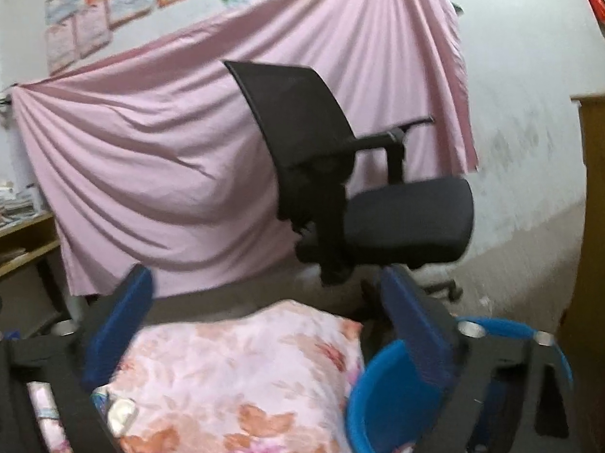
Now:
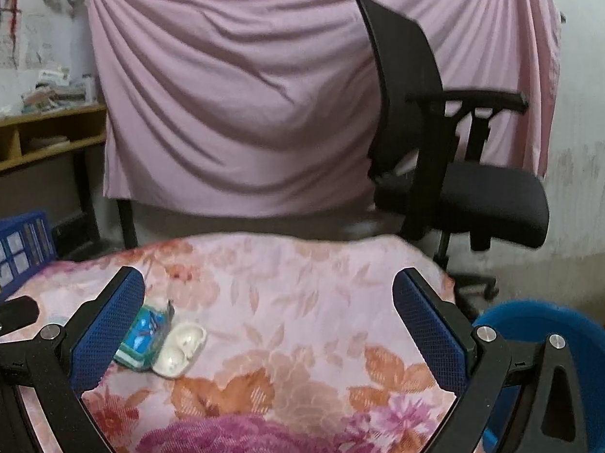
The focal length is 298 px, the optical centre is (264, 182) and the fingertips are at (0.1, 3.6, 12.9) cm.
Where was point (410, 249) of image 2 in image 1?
[297, 312]
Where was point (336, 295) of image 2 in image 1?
[226, 366]
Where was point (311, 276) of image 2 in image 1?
[209, 353]
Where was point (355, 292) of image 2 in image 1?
[239, 361]
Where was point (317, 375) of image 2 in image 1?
[206, 427]
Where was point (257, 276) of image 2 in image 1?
[172, 358]
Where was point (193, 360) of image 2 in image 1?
[128, 425]
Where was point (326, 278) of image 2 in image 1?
[219, 353]
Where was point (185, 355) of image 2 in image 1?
[121, 422]
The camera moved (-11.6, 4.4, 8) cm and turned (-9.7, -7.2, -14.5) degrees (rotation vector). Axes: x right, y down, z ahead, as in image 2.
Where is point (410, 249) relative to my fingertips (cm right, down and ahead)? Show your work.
Match in image 1: (297, 312)
Lens distortion: too large to triangulate
Estimated depth ≈ 32.0 cm
Right of the camera ≈ 17.5 cm
Down from the camera ≈ 8.0 cm
Offset = (right, down, depth) − fingertips = (17.5, 8.0, 32.0) − (0.1, 3.6, 12.9) = (17.4, 4.4, 19.1) cm
Would closing now pinch that exact spot? no
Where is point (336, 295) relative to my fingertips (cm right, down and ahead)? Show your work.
Match in image 1: (226, 366)
Lens distortion: too large to triangulate
Estimated depth ≈ 25.2 cm
Right of the camera ≈ 6.6 cm
Down from the camera ≈ 10.2 cm
Offset = (right, down, depth) − fingertips = (6.6, 10.2, 25.2) − (0.1, 3.6, 12.9) = (6.5, 6.6, 12.3) cm
Would closing now pinch that exact spot? no
